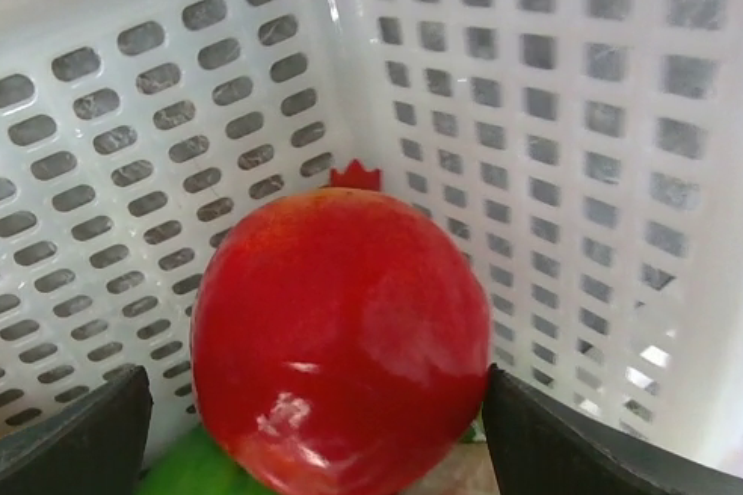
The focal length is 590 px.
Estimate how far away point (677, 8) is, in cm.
8.7
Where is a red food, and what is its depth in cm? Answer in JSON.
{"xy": [340, 331], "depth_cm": 11.8}
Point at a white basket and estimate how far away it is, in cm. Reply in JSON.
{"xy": [68, 112], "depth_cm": 13.8}
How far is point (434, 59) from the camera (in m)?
0.133
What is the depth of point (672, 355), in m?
0.127
